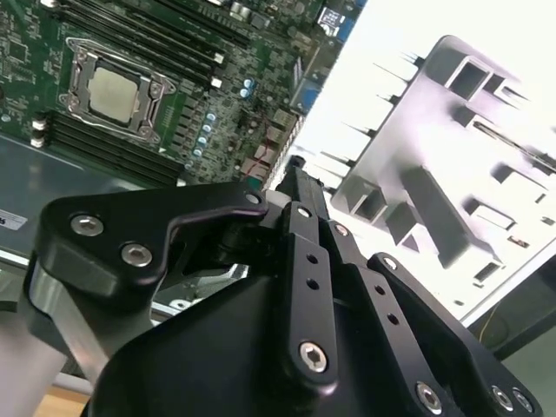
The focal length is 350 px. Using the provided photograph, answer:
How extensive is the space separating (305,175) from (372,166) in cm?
23.1

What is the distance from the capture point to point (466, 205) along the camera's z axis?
1.294 ft

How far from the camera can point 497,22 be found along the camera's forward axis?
0.303 metres

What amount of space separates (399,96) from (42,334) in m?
0.344

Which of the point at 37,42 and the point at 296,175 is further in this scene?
the point at 37,42

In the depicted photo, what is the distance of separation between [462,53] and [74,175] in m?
0.385

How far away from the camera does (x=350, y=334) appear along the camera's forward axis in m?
0.086

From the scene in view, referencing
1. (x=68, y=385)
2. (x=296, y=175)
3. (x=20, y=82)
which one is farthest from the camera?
(x=68, y=385)

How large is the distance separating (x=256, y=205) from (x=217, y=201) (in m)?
0.015

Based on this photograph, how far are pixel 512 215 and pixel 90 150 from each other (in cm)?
48.0

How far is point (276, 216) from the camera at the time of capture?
0.123m

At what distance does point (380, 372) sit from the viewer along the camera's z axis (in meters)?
0.074

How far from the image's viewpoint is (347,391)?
6.9 centimetres

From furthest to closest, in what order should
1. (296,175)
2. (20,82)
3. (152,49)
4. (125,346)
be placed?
1. (20,82)
2. (152,49)
3. (296,175)
4. (125,346)

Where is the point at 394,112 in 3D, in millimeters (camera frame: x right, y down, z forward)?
(119, -94, 345)

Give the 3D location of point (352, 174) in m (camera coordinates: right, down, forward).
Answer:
(0.084, -0.035, 0.382)

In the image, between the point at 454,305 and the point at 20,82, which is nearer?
the point at 20,82

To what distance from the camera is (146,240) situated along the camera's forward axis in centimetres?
7.8

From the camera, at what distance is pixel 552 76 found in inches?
12.80

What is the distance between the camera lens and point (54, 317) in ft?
0.252

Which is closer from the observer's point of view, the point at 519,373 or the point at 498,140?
the point at 498,140

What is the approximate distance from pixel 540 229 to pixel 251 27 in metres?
0.410

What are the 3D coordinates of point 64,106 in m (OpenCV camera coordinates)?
(-0.210, -0.099, 0.338)
